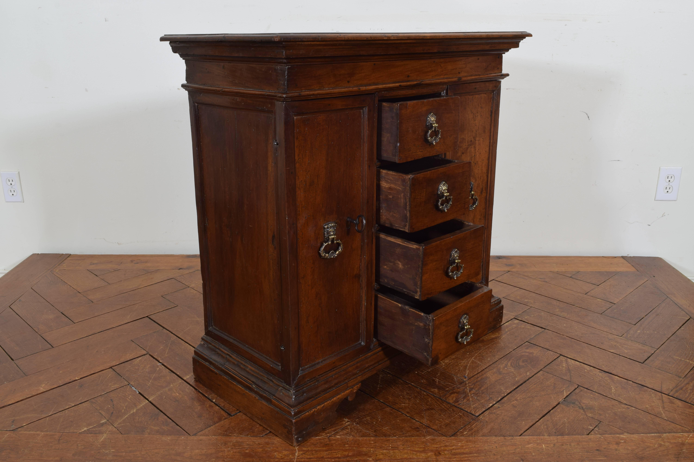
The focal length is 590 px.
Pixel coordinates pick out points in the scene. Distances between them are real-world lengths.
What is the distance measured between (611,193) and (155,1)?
1.91 m

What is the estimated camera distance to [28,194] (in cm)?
235

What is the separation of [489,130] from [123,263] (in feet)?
4.93

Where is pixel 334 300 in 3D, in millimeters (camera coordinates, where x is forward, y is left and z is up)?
(1312, 29, -155)

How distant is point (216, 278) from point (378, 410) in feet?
1.65

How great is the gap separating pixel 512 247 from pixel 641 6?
1020mm

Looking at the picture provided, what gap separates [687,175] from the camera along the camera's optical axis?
2.32m

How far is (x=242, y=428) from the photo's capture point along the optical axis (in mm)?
1323

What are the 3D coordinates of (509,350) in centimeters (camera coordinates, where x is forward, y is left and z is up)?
(167, -47, -34)

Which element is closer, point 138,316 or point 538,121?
point 138,316

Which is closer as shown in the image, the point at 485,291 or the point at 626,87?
the point at 485,291

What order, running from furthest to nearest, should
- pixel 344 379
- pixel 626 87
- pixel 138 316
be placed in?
1. pixel 626 87
2. pixel 138 316
3. pixel 344 379

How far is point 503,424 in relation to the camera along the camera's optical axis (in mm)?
1333

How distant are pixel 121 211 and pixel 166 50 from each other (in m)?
0.67

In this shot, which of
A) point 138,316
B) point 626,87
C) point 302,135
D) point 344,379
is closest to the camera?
point 302,135

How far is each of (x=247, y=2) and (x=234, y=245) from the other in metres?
1.19

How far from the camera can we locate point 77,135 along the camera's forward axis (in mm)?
2279

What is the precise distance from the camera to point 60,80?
2.21m

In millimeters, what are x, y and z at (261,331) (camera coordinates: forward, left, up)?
(1329, 194, -228)

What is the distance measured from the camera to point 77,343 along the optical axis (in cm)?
170

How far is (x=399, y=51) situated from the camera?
124 centimetres

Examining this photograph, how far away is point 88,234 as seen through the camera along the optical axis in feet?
7.89
